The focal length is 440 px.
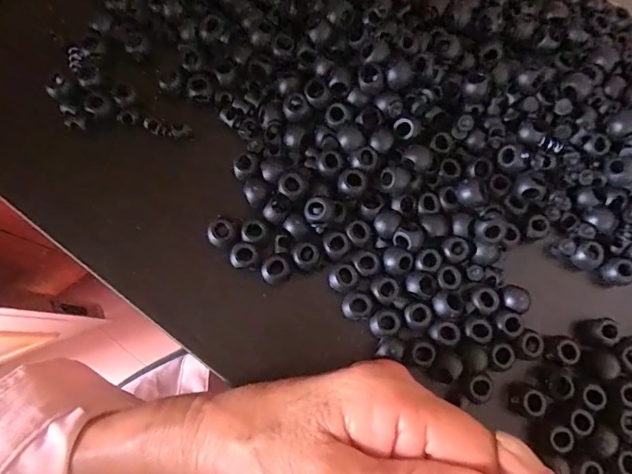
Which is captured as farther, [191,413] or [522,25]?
[522,25]

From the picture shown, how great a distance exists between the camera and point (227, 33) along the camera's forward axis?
0.25 m

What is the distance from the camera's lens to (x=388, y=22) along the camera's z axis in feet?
0.75

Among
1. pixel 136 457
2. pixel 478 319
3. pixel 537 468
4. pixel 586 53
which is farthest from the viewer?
pixel 586 53

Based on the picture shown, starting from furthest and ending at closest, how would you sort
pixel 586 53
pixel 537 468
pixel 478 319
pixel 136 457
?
pixel 586 53, pixel 478 319, pixel 136 457, pixel 537 468

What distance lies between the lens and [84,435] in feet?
0.60

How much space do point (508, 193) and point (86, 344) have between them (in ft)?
3.16

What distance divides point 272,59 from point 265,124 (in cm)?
3.7

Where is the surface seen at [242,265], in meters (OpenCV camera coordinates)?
(-0.037, 0.015, 0.224)

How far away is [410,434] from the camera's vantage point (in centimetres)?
14.5

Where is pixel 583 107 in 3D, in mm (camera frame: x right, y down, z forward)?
(144, -70, 236)

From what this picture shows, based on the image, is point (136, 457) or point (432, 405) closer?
point (432, 405)

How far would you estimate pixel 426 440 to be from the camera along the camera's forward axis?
0.14 metres

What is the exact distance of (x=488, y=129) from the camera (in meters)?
0.24

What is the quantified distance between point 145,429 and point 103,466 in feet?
0.08

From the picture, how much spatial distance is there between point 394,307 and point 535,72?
14.9 centimetres

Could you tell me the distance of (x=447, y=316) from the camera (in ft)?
0.71

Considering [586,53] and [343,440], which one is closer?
[343,440]

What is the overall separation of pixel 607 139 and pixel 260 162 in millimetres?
185

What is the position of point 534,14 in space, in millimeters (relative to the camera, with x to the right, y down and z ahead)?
(127, -129, 255)

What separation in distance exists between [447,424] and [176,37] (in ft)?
0.78

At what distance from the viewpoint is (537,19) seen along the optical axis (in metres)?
0.25

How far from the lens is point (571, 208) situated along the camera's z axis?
0.24m
